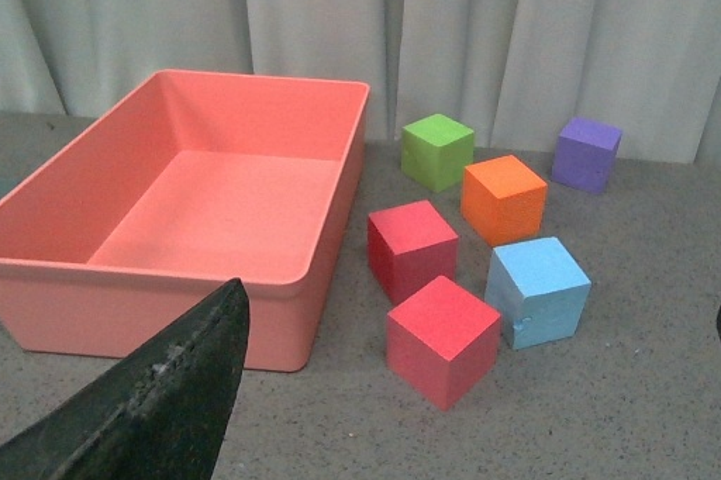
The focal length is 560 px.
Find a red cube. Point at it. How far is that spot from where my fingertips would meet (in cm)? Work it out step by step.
Where the fingertips would meet: at (484, 300), depth ≈ 10.2 cm
Red cube: at (442, 330), depth ≈ 38.6 cm
Forward = object depth - fingertip depth = 38.6 - 10.2 = 28.4 cm
Right of the fingertips ≈ 0.0 cm
Down from the fingertips ≈ 7.2 cm
Straight-line distance = √(forward² + right² + down²) = √(28.4² + 0.0² + 7.2²) = 29.3 cm
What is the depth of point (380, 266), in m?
0.490
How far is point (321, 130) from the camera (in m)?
0.662
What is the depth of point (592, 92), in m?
0.693
